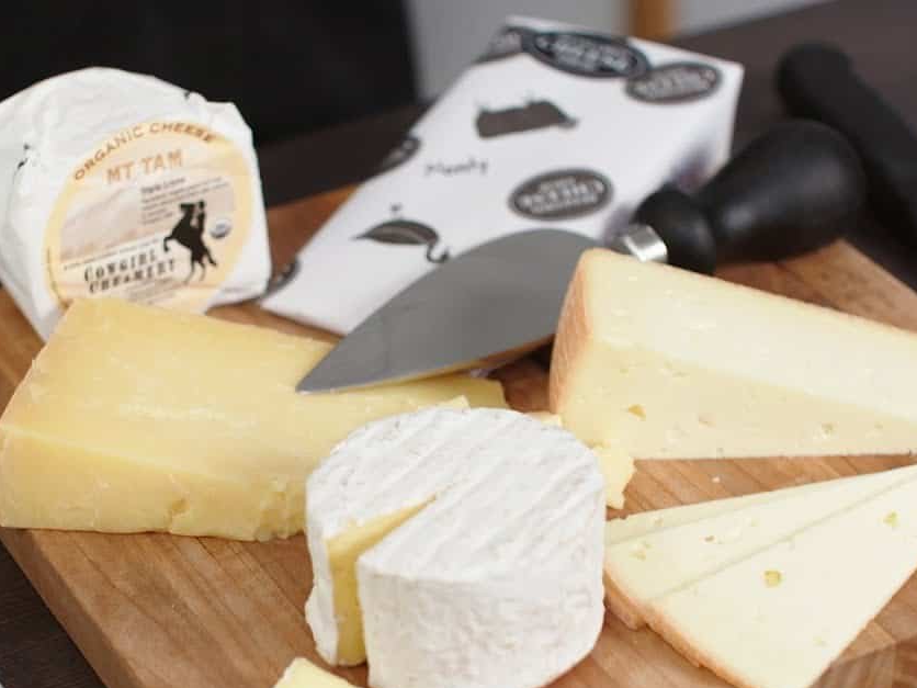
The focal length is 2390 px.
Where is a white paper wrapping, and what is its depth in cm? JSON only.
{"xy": [519, 160], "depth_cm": 79.4}
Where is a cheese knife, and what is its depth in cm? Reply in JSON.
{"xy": [541, 264], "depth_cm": 73.9}
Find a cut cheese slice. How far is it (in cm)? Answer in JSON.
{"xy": [176, 426], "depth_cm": 67.6}
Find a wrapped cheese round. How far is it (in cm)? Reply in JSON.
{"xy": [117, 195], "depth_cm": 72.6}
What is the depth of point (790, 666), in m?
0.615
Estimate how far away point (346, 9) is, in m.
0.988
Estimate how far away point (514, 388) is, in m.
0.725
